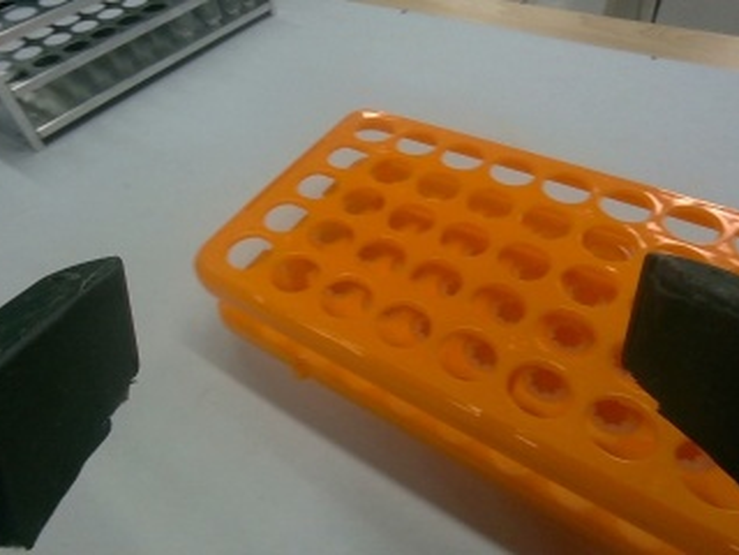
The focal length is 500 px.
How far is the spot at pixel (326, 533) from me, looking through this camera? Approximately 168 millimetres.
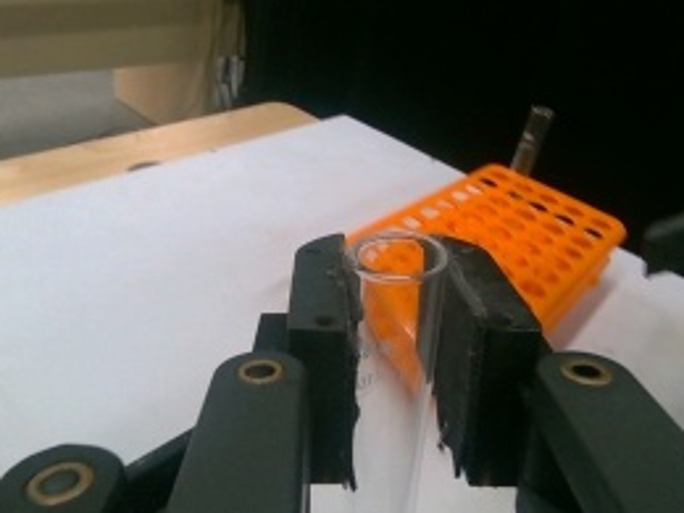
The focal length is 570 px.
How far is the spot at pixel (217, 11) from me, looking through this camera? Approximately 1772 millimetres.
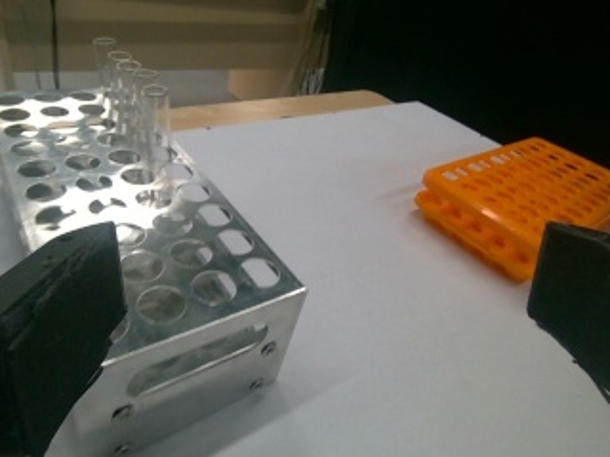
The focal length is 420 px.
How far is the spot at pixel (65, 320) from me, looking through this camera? Approximately 66 millimetres.
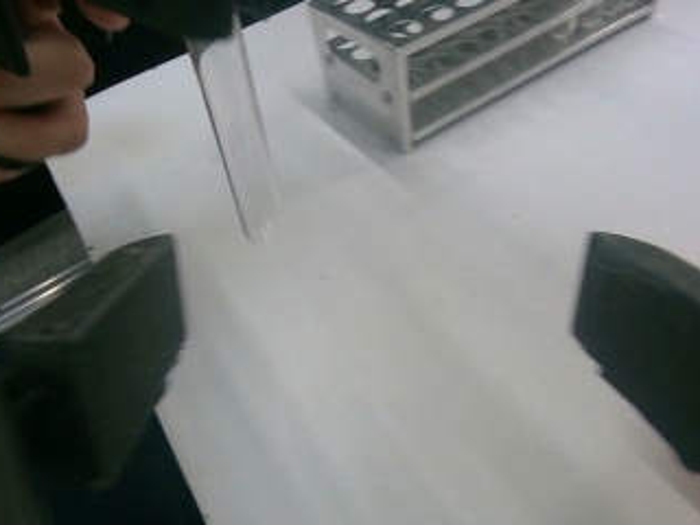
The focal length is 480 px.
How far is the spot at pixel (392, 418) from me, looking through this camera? Approximately 204 millimetres.
